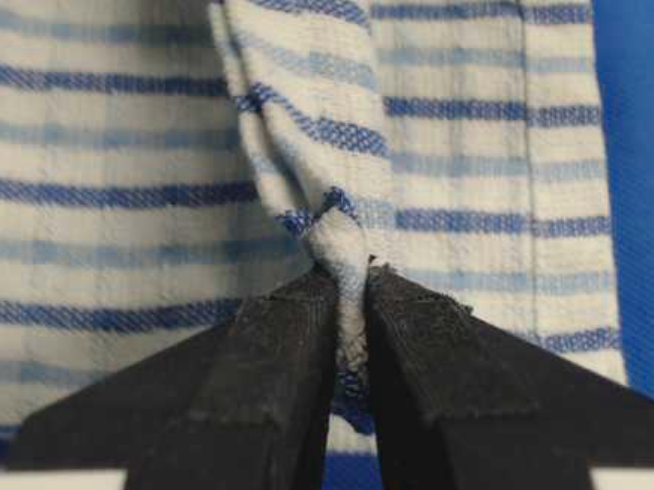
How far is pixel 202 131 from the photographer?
0.193m

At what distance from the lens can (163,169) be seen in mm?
192

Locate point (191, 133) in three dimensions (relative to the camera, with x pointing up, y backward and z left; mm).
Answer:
(23, -193, 27)

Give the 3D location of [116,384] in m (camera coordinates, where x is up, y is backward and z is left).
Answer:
(-0.013, -0.091, 0.020)

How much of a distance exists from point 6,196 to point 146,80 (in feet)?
0.120

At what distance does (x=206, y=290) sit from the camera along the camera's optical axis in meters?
0.187

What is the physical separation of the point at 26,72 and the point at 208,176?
0.043 metres

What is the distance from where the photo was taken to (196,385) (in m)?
0.092

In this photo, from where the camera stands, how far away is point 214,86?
0.195 m

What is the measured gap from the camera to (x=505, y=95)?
199 mm

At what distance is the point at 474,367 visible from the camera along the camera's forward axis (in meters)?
0.096

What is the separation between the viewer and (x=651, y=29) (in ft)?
0.785

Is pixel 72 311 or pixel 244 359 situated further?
pixel 72 311

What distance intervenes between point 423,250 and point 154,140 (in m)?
0.059

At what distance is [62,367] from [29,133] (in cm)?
4.8

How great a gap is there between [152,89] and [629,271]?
0.111 m

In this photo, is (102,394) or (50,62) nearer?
(102,394)

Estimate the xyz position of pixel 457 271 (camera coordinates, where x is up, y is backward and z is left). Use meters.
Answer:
(-0.005, -0.191, -0.026)

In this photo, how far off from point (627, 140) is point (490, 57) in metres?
0.046

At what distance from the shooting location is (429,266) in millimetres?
192

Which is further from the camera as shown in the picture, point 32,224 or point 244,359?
point 32,224
